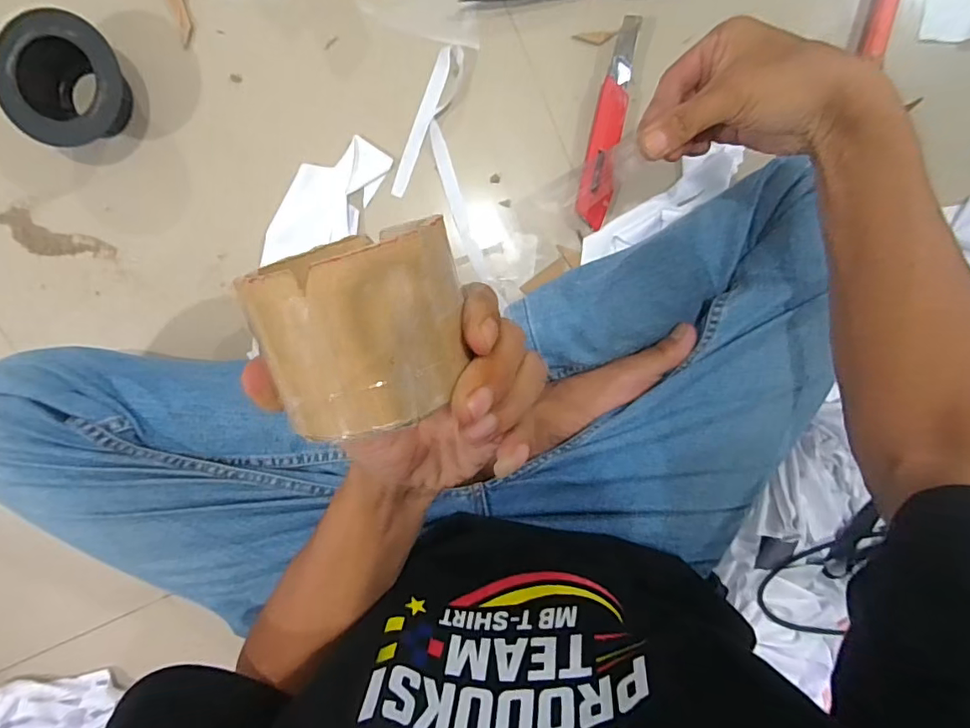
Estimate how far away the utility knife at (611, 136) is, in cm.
50.3
